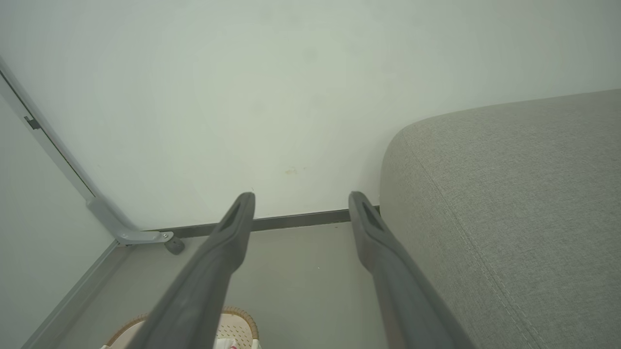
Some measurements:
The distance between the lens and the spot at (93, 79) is 52.2 centimeters.
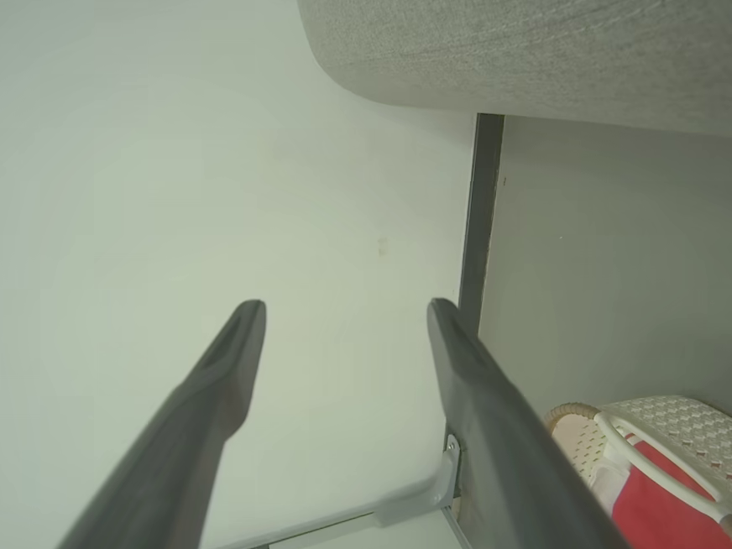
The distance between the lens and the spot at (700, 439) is 34.0 centimeters.
